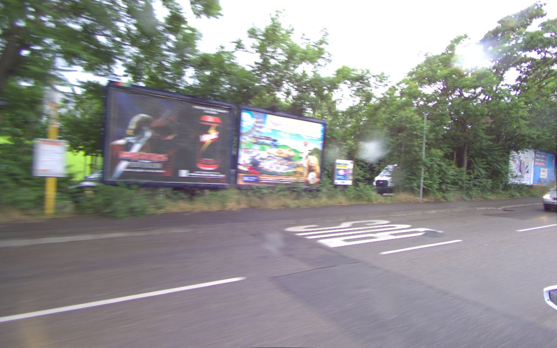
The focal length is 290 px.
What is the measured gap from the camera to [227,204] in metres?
9.46

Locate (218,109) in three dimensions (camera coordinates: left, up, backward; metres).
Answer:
(2.06, 2.15, -9.52)

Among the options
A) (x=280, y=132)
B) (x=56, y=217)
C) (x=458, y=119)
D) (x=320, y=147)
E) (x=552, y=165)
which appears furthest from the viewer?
(x=552, y=165)

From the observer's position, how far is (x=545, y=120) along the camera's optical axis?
1633 cm

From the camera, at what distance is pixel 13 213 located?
666 centimetres

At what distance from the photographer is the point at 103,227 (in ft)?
20.8

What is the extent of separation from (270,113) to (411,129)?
271 inches

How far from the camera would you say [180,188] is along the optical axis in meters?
9.34

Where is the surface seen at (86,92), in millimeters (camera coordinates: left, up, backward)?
(5775, 2405, -8518)

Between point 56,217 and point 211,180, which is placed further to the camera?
point 211,180

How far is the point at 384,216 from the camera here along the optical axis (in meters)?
10.1

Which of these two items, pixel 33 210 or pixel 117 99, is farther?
pixel 117 99

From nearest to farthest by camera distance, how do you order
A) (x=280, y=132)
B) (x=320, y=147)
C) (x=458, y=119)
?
(x=280, y=132)
(x=320, y=147)
(x=458, y=119)

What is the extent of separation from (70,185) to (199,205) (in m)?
3.66

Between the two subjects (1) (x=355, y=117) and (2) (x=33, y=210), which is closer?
(2) (x=33, y=210)

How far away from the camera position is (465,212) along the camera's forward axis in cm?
1178

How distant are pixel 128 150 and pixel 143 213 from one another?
1.88m

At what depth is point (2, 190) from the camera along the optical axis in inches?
263

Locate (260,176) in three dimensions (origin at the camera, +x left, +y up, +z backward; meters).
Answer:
(0.72, -0.01, -10.48)

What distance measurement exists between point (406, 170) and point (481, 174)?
710 centimetres

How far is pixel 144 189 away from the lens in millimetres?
8862

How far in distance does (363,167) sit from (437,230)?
1761 cm

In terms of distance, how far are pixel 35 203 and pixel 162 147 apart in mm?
3353
